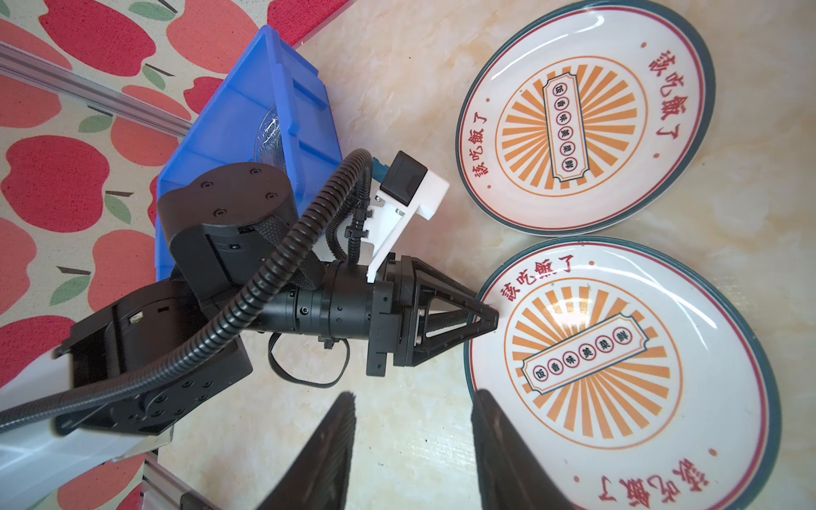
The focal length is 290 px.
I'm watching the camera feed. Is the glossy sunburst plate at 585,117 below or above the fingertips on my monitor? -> In the picture, the glossy sunburst plate at 585,117 is above the fingertips.
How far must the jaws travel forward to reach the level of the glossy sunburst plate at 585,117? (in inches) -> About 7.4in, forward only.
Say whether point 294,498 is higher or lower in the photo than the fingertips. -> In the photo, point 294,498 appears lower than the fingertips.
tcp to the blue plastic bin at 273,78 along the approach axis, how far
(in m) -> It's 0.314m.
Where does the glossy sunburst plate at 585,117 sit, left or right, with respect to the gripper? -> Right, no doubt.
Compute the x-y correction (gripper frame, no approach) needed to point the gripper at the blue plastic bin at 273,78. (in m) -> Shift 0.157m to the left and 0.099m up.
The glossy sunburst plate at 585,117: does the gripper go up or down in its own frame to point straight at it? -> Shift up.
